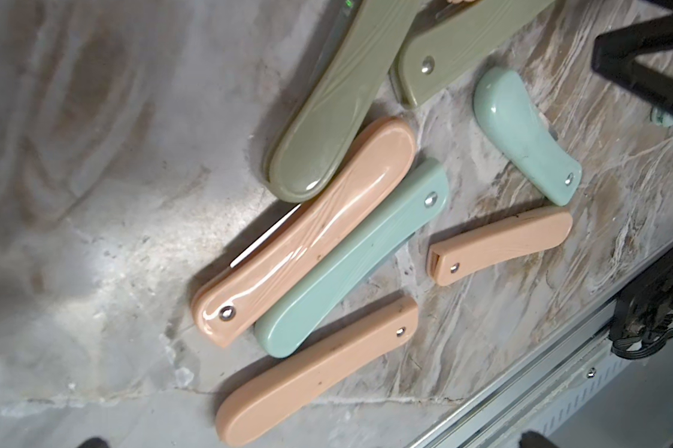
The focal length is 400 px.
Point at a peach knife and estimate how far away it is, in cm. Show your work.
Location: (235, 298)
Endpoints: (202, 331), (410, 129)
Span in the image = sqrt((410 - 202)**2 + (331 - 129)**2) = 290 px
Physical span ~ 9.7 cm
Distance from the camera = focal length * physical span / span in the image = 400 * 9.7 / 290 = 13.4 cm
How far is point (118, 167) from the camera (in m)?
0.111
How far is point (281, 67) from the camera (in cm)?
12.4
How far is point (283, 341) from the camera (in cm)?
15.2
